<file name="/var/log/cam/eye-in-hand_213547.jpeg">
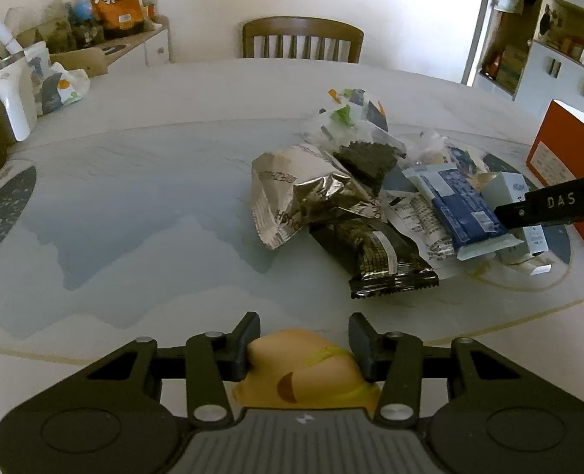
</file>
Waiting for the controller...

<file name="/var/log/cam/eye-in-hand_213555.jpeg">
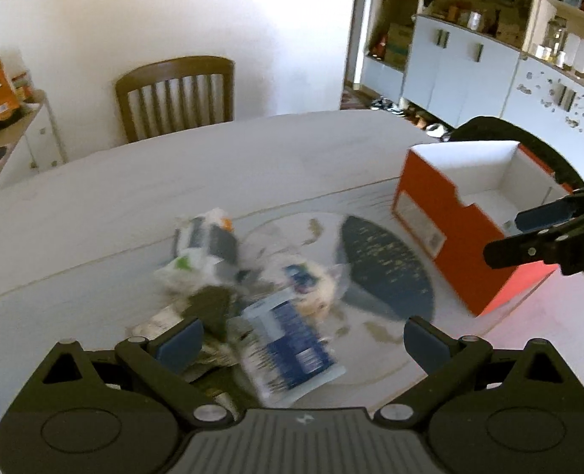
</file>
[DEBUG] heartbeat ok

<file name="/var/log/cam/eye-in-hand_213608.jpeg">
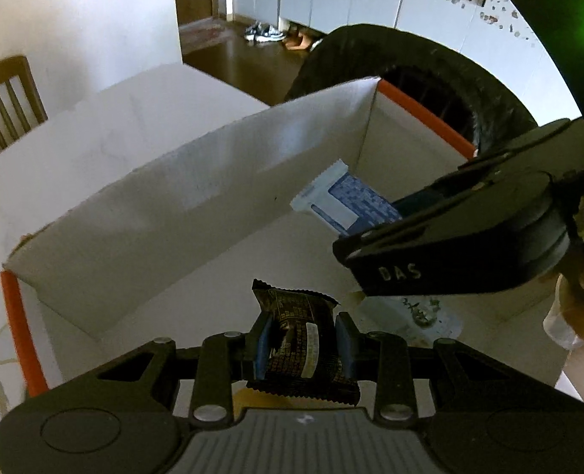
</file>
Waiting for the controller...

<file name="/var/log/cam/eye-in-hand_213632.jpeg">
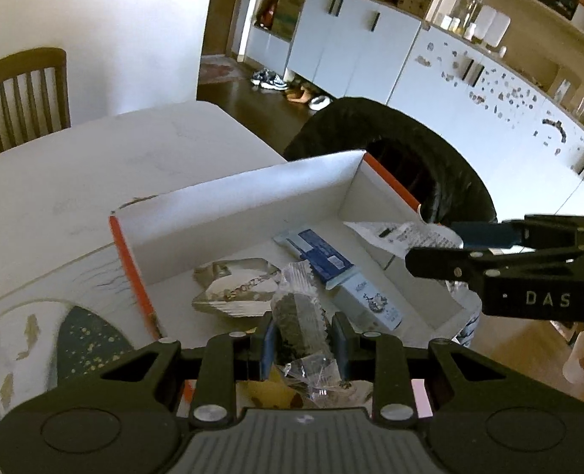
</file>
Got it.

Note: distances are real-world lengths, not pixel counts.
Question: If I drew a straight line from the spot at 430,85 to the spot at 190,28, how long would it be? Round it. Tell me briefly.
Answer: ~134 cm

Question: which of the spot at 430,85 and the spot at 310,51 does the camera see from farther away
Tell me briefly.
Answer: The spot at 310,51 is the more distant one.

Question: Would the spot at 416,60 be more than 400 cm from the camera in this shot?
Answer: No.

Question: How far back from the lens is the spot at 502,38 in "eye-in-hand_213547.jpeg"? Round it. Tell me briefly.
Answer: 205 cm.

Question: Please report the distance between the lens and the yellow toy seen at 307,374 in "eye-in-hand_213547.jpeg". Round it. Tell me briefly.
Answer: Roughly 10 cm from the viewpoint.

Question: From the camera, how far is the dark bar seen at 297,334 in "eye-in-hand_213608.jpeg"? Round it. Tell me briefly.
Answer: I'd say 13 cm.

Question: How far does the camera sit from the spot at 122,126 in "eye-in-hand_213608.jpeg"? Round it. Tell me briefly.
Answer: The depth is 34 cm.

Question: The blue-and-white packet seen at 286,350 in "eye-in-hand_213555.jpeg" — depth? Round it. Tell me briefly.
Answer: About 25 cm.

